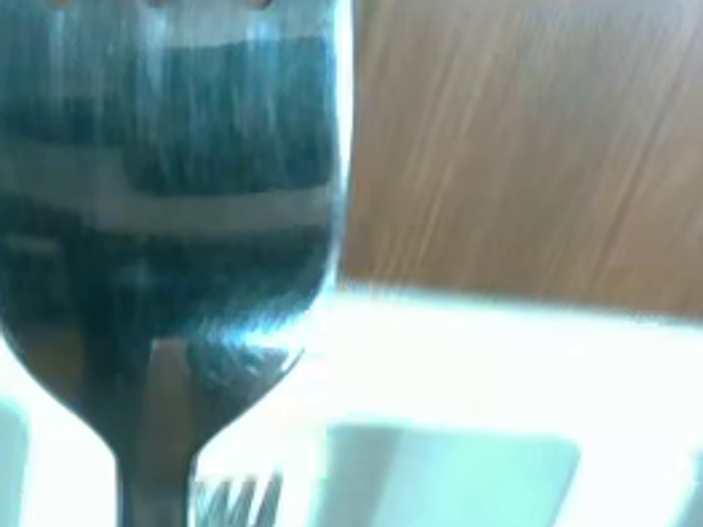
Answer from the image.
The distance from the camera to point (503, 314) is 0.212 m.
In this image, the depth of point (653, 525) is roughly 0.255 m.
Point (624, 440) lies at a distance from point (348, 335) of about 0.085 m.
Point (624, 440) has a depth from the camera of 0.239 m.
